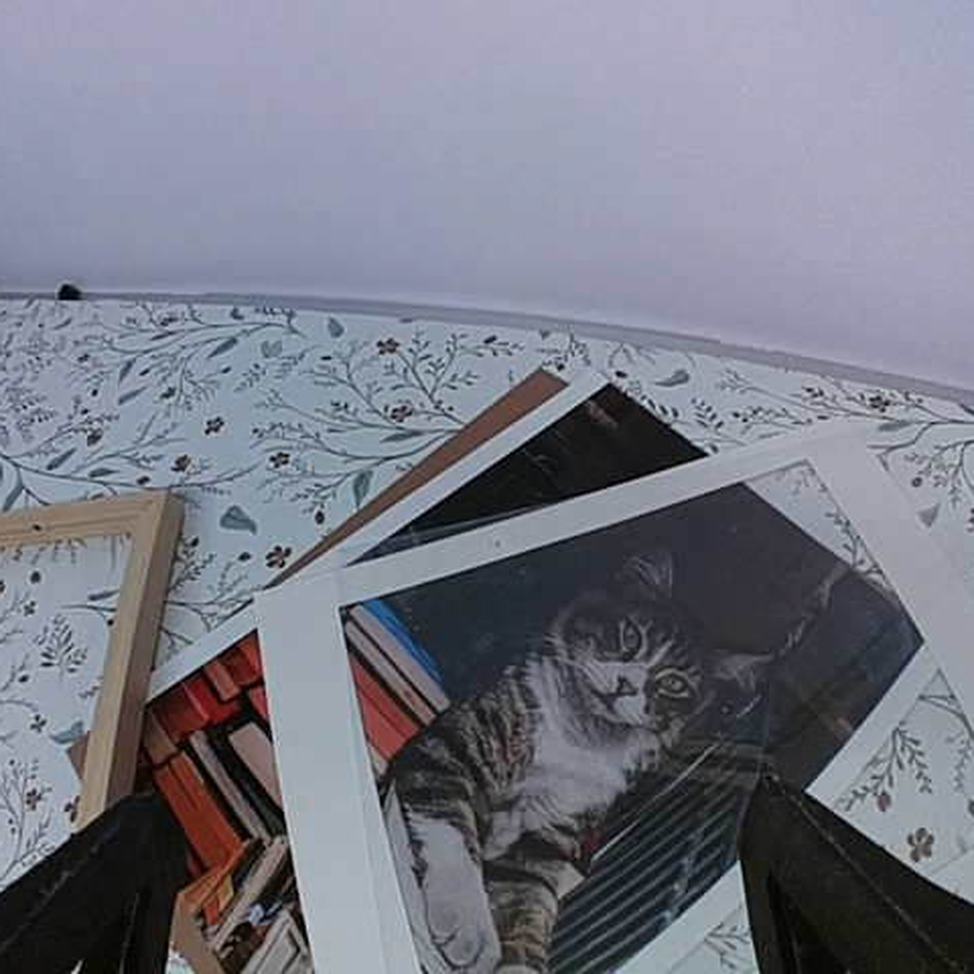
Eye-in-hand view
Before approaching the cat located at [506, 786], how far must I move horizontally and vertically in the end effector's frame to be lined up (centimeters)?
right by 2.7 and down by 17.7
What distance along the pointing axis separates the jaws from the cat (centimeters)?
15.7
